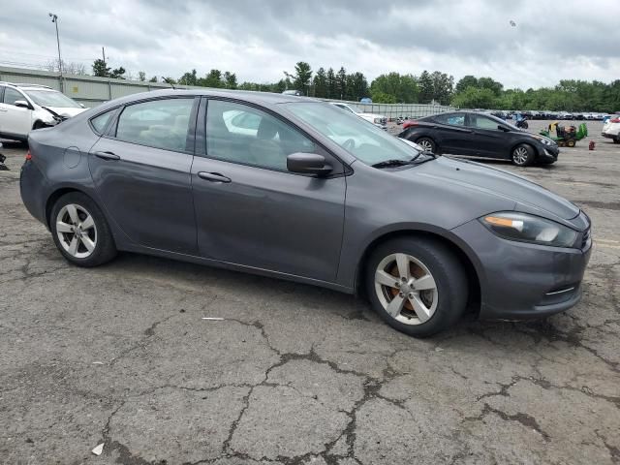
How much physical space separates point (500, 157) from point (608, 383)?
39.2 ft

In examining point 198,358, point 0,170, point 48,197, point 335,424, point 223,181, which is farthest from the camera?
point 0,170

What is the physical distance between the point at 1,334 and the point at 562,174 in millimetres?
11654

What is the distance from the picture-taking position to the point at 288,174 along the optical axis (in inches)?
138

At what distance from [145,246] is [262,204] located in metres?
1.15

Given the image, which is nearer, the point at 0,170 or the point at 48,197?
the point at 48,197

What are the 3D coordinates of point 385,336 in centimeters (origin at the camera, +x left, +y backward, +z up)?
(-49, -338, -67)

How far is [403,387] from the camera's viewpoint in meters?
2.82

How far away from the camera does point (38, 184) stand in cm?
442

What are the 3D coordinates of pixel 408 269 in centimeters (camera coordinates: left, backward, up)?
(-61, -327, -23)

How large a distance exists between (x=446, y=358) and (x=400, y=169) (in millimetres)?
1292

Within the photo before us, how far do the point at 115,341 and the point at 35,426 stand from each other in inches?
33.4

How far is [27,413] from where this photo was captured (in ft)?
8.23

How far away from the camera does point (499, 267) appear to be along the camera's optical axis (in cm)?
304

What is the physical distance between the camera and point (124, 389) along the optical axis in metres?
2.73

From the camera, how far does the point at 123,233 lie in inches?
163

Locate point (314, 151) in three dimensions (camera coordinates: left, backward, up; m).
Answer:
(-0.03, -3.49, 0.54)

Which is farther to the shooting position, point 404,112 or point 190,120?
point 404,112

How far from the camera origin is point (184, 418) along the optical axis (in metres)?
2.51

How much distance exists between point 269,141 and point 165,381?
5.72ft

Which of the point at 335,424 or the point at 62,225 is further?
the point at 62,225

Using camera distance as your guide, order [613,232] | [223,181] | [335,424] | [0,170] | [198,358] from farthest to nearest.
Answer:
[0,170], [613,232], [223,181], [198,358], [335,424]

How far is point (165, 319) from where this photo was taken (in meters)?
3.56
